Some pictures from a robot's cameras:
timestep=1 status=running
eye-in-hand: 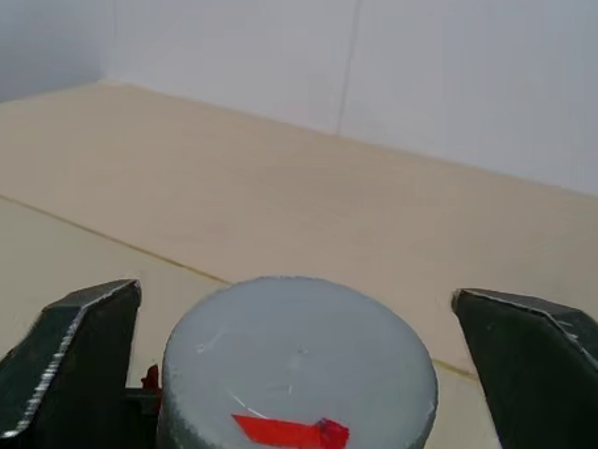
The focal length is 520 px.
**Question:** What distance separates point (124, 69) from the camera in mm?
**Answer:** The camera is 772 millimetres from point (124, 69).

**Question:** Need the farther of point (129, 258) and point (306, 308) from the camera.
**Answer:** Point (129, 258) is the farther one.

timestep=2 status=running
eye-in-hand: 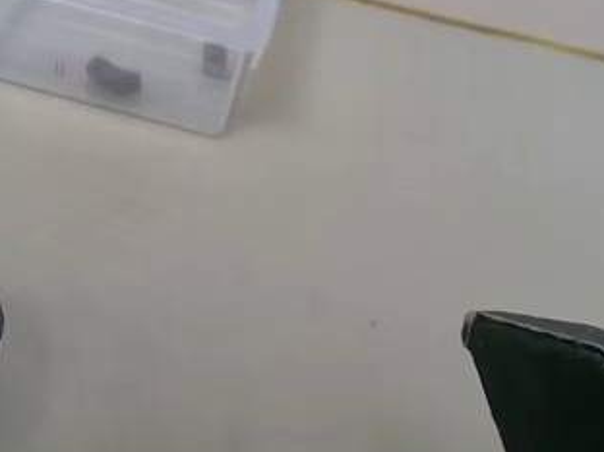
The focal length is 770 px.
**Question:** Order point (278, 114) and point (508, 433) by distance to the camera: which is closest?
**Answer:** Point (508, 433), I think.

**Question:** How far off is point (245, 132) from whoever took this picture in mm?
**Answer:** 264 millimetres or so.

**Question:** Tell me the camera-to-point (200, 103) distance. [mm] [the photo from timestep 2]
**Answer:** Around 255 millimetres.

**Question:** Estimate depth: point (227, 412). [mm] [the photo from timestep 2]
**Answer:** Its depth is about 185 millimetres.

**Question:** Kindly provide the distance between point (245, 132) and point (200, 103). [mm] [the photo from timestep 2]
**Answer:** Looks like 19 millimetres.

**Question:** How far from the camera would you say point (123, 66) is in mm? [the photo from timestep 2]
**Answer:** Roughly 248 millimetres.

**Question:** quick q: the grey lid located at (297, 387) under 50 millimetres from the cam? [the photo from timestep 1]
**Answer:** no

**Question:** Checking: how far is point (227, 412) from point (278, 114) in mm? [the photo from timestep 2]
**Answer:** Looks like 122 millimetres.

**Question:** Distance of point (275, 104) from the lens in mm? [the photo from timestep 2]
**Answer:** Roughly 275 millimetres.

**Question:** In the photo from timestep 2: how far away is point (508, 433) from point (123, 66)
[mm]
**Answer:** My estimate is 189 millimetres.

